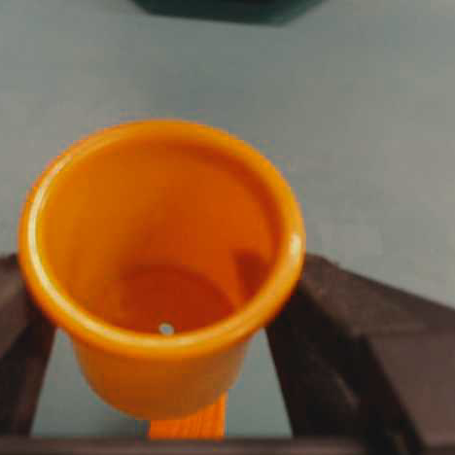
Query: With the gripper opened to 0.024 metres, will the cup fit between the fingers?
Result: No
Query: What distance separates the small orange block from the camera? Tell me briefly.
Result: I'd estimate 0.198 metres.
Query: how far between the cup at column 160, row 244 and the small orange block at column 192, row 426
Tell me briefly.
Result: Approximately 0.074 metres.
